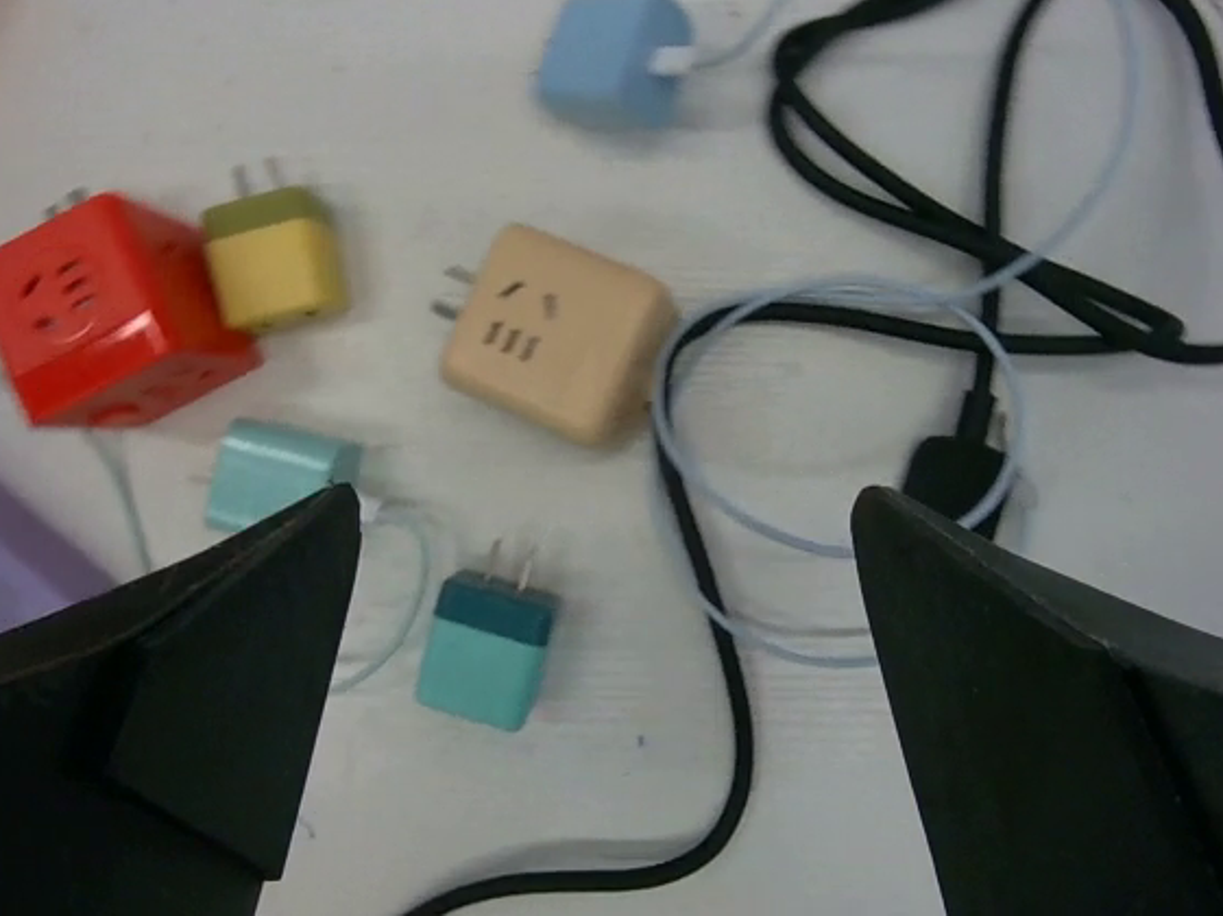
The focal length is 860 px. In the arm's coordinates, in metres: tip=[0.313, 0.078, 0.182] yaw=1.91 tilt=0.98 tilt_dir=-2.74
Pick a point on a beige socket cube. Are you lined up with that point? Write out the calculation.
Beige socket cube: pixel (563, 326)
Going straight down, the gripper lands at: (649, 499)
Gap right in the image ≈ -0.023 m
Gap up in the image ≈ 0.053 m
Image right, in the arm's axes = (cos(yaw), sin(yaw)) = (cos(1.91), sin(1.91)) = (-0.333, 0.943)
Image up, in the arm's axes = (-sin(yaw), cos(yaw)) = (-0.943, -0.333)
Move = gap right * image right + gap up * image up = -0.023 * (-0.333, 0.943) + 0.053 * (-0.943, -0.333) = (-0.042, -0.039) m
Target = tip + move = (0.313, 0.078) + (-0.042, -0.039) = (0.271, 0.039) m
Distance to move = sqrt((-0.042)^2 + (-0.039)^2) = 0.057 m
Lined up (within 0.02 m)? 0.057 >= 0.02, so no
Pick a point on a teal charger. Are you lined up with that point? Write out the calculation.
Teal charger: pixel (491, 631)
Going straight down, the gripper lands at: (649, 499)
Gap right in the image ≈ -0.053 m
Gap up in the image ≈ -0.044 m
Image right, in the arm's axes = (cos(yaw), sin(yaw)) = (cos(1.91), sin(1.91)) = (-0.333, 0.943)
Image up, in the arm's axes = (-sin(yaw), cos(yaw)) = (-0.943, -0.333)
Move = gap right * image right + gap up * image up = -0.053 * (-0.333, 0.943) + (-0.044) * (-0.943, -0.333) = (0.059, -0.035) m
Target = tip + move = (0.313, 0.078) + (0.059, -0.035) = (0.372, 0.043) m
Distance to move = sqrt(0.059^2 + (-0.035)^2) = 0.069 m
Lined up (within 0.02 m)? 0.069 >= 0.02, so no
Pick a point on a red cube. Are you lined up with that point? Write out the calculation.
Red cube: pixel (99, 306)
Going straight down, the gripper lands at: (649, 499)
Gap right in the image ≈ -0.172 m
Gap up in the image ≈ 0.062 m
Image right, in the arm's axes = (cos(yaw), sin(yaw)) = (cos(1.91), sin(1.91)) = (-0.333, 0.943)
Image up, in the arm's axes = (-sin(yaw), cos(yaw)) = (-0.943, -0.333)
Move = gap right * image right + gap up * image up = -0.172 * (-0.333, 0.943) + 0.062 * (-0.943, -0.333) = (-0.001, -0.183) m
Target = tip + move = (0.313, 0.078) + (-0.001, -0.183) = (0.312, -0.105) m
Distance to move = sqrt((-0.001)^2 + (-0.183)^2) = 0.183 m
Lined up (within 0.02 m)? 0.183 >= 0.02, so no
